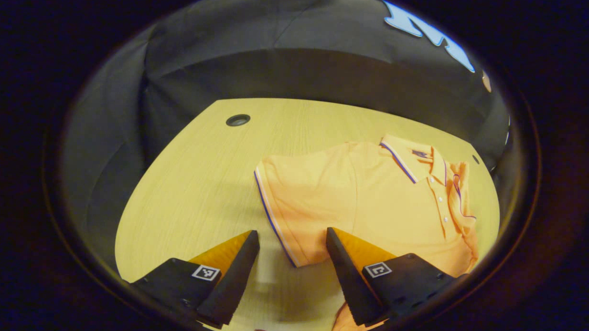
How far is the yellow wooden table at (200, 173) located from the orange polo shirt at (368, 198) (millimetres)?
~254 mm
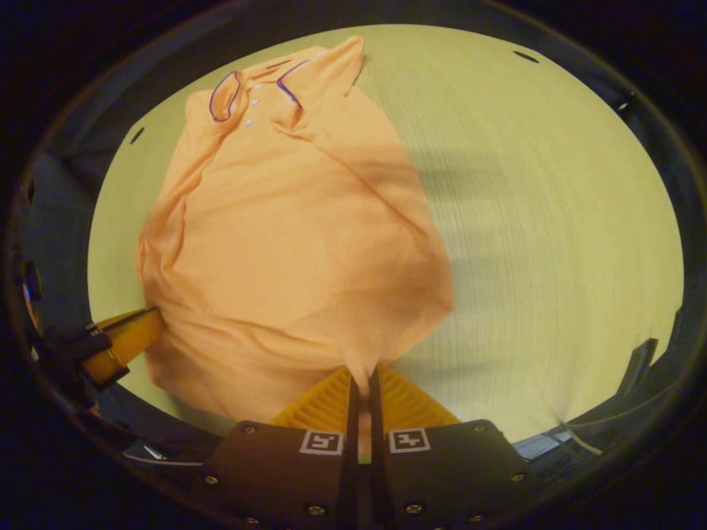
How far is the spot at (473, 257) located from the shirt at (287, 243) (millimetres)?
~126 mm
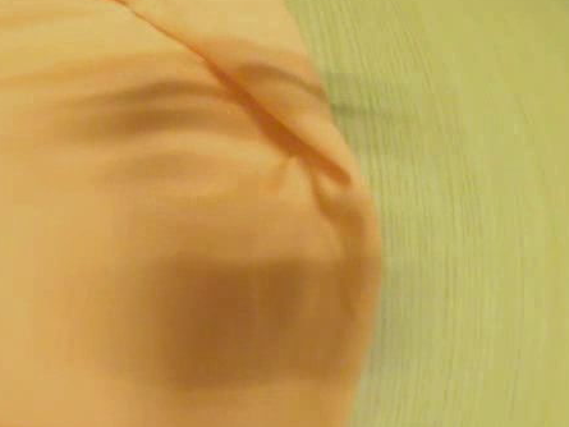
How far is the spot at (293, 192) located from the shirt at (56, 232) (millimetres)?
~78 mm
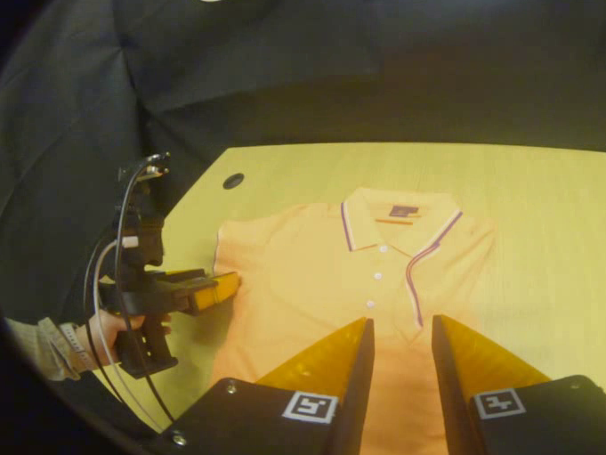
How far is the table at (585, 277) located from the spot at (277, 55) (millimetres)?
~676 mm
